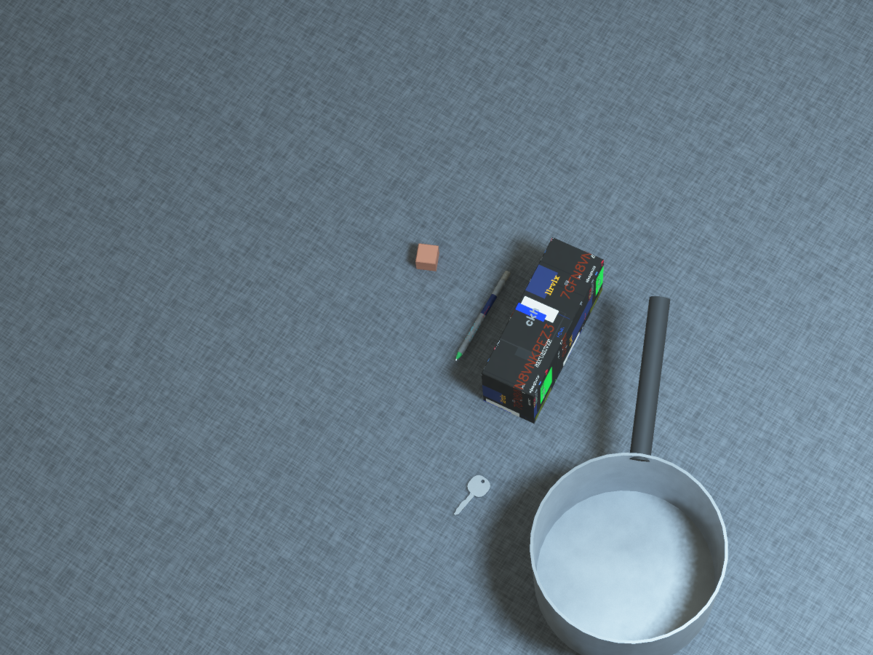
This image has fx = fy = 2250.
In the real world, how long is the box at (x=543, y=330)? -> Approx. 0.19 m
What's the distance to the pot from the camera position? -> Approx. 2.40 m
